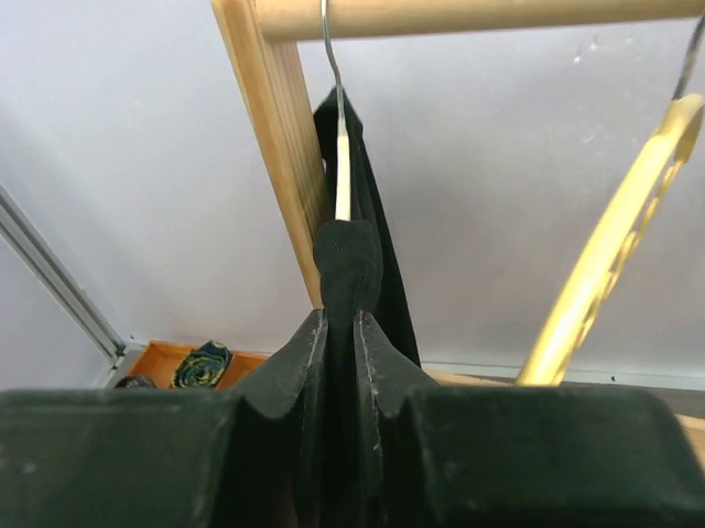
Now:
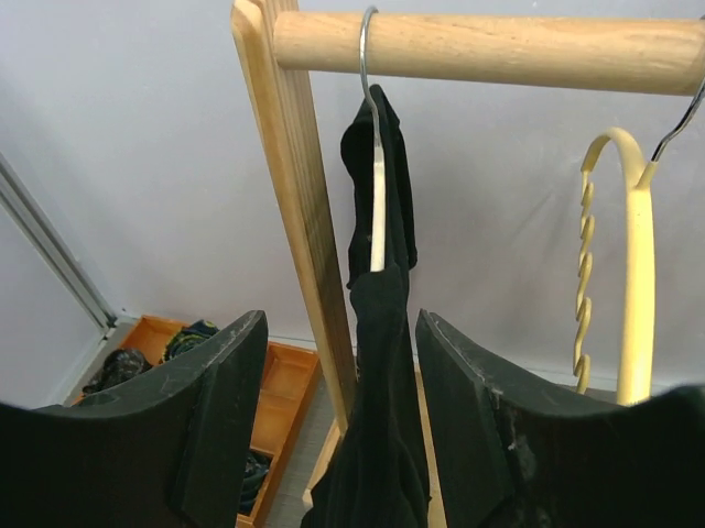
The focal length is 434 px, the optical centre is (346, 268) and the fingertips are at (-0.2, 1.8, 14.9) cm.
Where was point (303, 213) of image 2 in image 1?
[303, 204]
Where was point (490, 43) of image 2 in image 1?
out of view
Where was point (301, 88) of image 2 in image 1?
[290, 65]
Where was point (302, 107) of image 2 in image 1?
[293, 87]
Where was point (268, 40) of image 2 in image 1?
[250, 8]
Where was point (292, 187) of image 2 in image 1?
[288, 174]
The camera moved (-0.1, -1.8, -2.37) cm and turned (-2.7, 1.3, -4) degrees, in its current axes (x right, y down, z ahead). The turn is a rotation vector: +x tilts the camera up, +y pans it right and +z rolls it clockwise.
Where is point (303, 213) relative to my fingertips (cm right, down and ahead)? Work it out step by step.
Same point in image 1: (303, 204)
Lens distortion: small
Corrected for the turn = (303, 204) rotated by (2.7, -1.3, 4) degrees = (298, 180)
Shift in y = 180 - 213 = -33 px
Pixels from centre = 180 - 268 = -88 px
Depth = (focal length * move down - pixels from centre * move ahead) / shift = (434 * (-1.8) - (-88) * (-2.37)) / (-33) = (-781.2 - 208.56) / (-33) = -989.76 / (-33) = 30.0 cm
Right of the camera = (x - centre x) * depth / focal length = (303 - 346) * 30.0 / 434 = -3.0 cm
Down from the camera = (y - centre y) * depth / focal length = (213 - 268) * 30.0 / 434 = -3.8 cm
From the fingertips = (right, down, depth) - fingertips = (-3.0, -3.8, 30.0) - (-0.2, 1.8, 14.9) = (-2.8, -5.6, 15.1) cm
Would closing now pinch that exact spot? no
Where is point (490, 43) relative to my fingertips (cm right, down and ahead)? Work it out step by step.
Same point in image 1: out of view, so can't triangulate
Depth: about 18.7 cm
Right of the camera = (x - centre x) * depth / focal length = (490 - 346) * 18.7 / 434 = 6.2 cm
Down from the camera = (y - centre y) * depth / focal length = (43 - 268) * 18.7 / 434 = -9.7 cm
From the fingertips = (right, down, depth) - fingertips = (6.2, -9.7, 18.7) - (-0.2, 1.8, 14.9) = (6.4, -11.5, 3.8) cm
Would closing now pinch that exact spot? no
